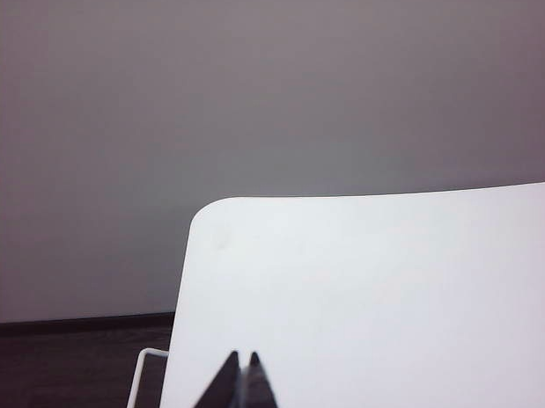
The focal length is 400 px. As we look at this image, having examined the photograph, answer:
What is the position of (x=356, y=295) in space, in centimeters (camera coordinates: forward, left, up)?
(36.5, -7.7, -8.4)

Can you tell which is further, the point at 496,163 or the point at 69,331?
the point at 69,331

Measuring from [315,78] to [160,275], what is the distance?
64.5 cm

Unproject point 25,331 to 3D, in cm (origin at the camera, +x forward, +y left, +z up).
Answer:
(114.5, 69.5, -35.9)

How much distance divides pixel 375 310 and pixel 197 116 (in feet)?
1.85

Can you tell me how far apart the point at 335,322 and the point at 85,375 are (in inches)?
37.66

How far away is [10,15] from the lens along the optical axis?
0.66m

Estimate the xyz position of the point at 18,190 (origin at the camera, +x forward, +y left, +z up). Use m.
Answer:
(0.872, 0.544, 0.029)

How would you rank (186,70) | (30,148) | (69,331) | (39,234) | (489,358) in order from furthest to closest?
(69,331) → (39,234) → (30,148) → (186,70) → (489,358)

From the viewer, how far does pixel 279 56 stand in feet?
2.37

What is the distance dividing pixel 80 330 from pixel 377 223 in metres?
1.03

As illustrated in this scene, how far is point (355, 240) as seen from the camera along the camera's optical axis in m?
0.42

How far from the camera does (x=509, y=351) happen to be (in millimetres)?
310

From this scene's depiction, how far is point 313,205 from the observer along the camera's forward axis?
1.576 feet

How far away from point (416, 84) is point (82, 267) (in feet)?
2.91

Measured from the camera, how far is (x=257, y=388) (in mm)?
82

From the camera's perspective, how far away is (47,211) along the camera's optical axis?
35.78 inches

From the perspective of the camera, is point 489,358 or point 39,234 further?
point 39,234

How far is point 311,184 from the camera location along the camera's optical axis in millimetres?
896

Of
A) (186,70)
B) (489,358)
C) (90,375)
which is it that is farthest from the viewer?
(90,375)

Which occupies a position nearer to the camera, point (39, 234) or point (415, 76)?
point (415, 76)

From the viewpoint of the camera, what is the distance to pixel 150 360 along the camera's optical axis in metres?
0.37

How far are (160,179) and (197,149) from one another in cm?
11.5
